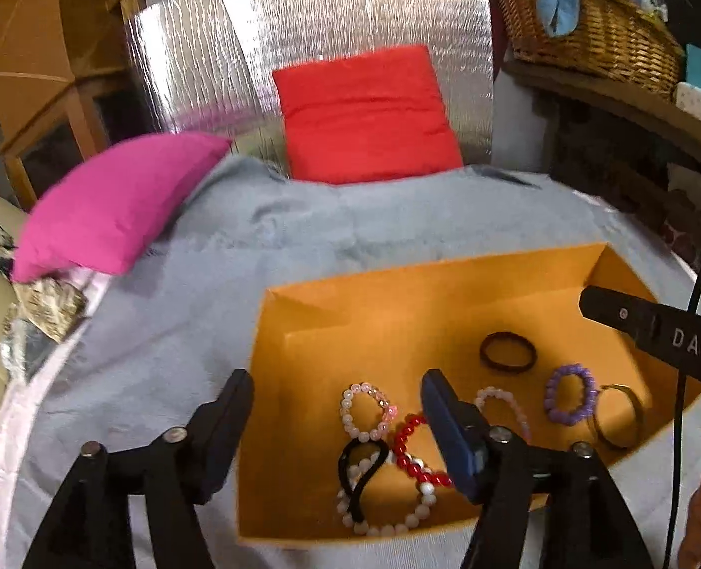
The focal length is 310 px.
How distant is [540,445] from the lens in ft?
0.56

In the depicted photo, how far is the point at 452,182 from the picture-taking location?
0.53m

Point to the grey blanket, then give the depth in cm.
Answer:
(176, 302), 35.4 cm

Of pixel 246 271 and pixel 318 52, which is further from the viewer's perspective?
pixel 318 52

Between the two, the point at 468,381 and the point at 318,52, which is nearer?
the point at 468,381

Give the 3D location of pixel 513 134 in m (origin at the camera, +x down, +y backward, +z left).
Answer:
(-0.487, -0.804, -0.531)

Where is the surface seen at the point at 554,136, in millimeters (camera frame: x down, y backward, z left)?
(-494, -761, -679)

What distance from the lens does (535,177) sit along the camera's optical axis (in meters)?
0.52

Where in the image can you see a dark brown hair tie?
(508, 352)

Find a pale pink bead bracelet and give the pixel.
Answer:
(367,410)

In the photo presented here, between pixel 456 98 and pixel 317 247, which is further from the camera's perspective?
pixel 456 98

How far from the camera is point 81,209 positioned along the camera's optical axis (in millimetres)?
291

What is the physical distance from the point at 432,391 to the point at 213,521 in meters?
0.20

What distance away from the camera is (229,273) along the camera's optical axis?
38.2 centimetres

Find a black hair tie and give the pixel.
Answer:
(361,472)

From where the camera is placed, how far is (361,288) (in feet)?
0.86

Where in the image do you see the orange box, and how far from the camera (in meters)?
[386,297], 0.270 meters

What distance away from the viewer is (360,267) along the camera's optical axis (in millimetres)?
361

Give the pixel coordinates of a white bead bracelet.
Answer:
(388, 502)

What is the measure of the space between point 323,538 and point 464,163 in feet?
3.19

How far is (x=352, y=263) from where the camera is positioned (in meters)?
0.37

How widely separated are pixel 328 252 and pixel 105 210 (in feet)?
1.01

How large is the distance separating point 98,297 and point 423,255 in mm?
516
